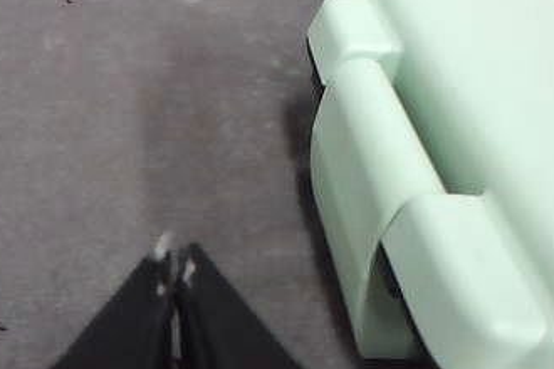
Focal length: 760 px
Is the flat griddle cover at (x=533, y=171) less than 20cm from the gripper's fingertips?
Yes
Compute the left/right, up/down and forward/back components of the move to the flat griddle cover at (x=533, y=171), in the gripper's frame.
9.4cm to the right, 2.2cm down, 7.9cm forward
